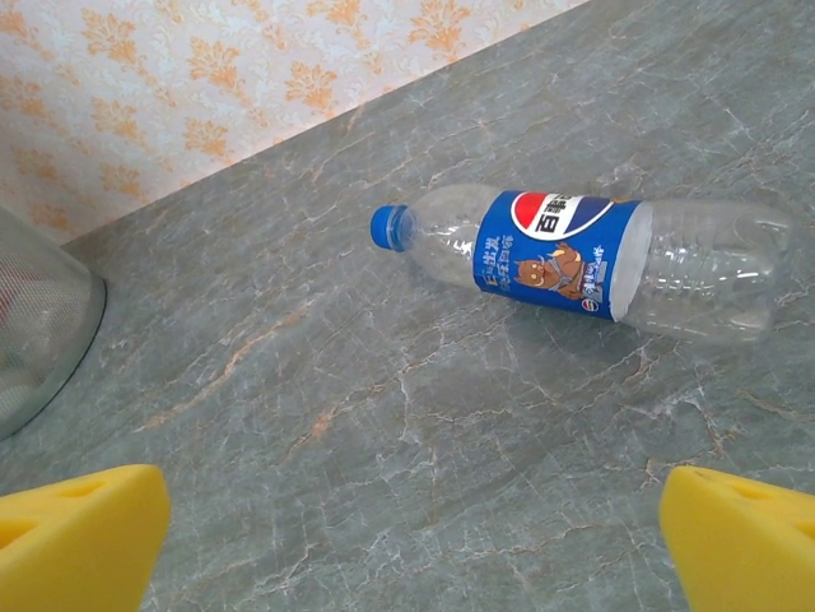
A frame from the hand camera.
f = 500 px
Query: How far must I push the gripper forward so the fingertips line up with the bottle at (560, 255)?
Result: 0.16 metres.
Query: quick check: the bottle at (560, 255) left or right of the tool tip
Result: Right.
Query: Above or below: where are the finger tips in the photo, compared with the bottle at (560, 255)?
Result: Below.
